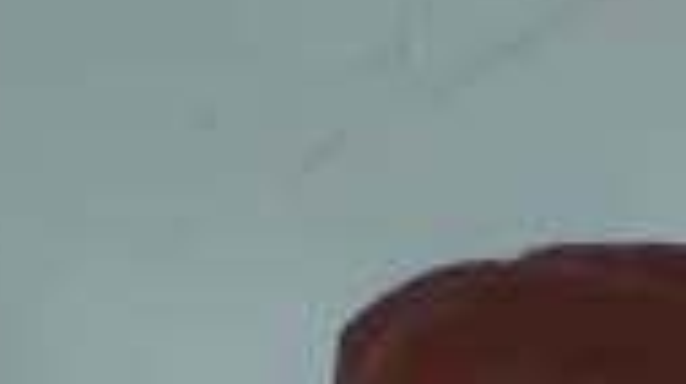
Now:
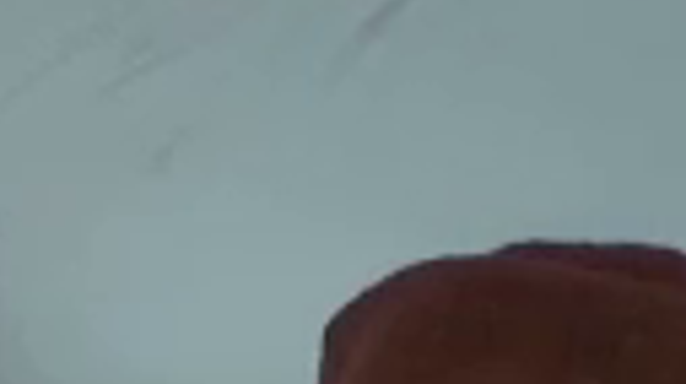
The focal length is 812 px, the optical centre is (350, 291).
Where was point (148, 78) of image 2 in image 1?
[162, 185]
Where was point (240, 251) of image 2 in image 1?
[214, 308]
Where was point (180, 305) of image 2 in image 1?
[164, 354]
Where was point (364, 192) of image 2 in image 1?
[303, 261]
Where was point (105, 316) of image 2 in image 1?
[99, 368]
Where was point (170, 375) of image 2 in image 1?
out of view
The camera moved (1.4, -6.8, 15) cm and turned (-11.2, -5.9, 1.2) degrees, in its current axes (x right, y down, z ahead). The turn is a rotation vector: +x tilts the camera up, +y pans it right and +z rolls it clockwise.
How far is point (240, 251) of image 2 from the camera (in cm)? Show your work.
Same point in image 1: (214, 308)
Lens distortion: small
With the camera's turn undone = (214, 308) rotated by (11.2, 5.9, -1.2) degrees = (296, 150)
Parallax in y = 150 - 251 = -101 px
Pixels from centre = 150 - 291 = -141 px
Depth = (focal length * move down - pixels from centre * move ahead) / parallax = (812 * (-6.8) - (-141) * 15) / (-101) = (-5521.6 - (-2115)) / (-101) = -3406.6 / (-101) = 33.7 cm
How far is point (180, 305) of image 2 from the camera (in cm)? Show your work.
Same point in image 1: (164, 354)
Lens distortion: small
With the camera's turn undone = (164, 354) rotated by (11.2, 5.9, -1.2) degrees = (250, 198)
Parallax in y = 198 - 305 = -107 px
Pixels from centre = 198 - 291 = -93 px
Depth = (focal length * move down - pixels from centre * move ahead) / parallax = (812 * (-6.8) - (-93) * 15) / (-107) = (-5521.6 - (-1395)) / (-107) = -4126.6 / (-107) = 38.6 cm
